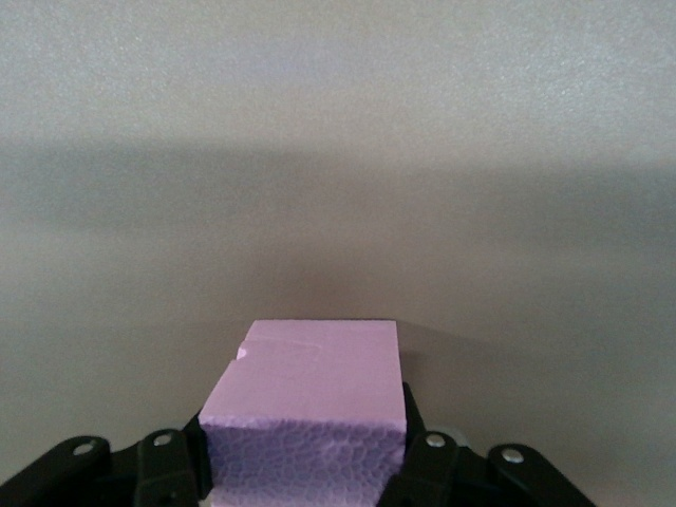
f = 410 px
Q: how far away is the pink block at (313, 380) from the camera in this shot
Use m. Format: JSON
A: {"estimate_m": 0.13}
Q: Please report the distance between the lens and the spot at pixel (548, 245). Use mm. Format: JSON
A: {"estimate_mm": 154}
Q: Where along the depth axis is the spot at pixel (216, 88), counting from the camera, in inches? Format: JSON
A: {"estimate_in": 6}
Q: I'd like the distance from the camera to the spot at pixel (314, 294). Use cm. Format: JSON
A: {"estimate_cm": 16}
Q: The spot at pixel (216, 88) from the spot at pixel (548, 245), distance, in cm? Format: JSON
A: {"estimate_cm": 13}
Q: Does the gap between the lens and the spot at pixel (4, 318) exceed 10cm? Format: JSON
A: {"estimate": true}
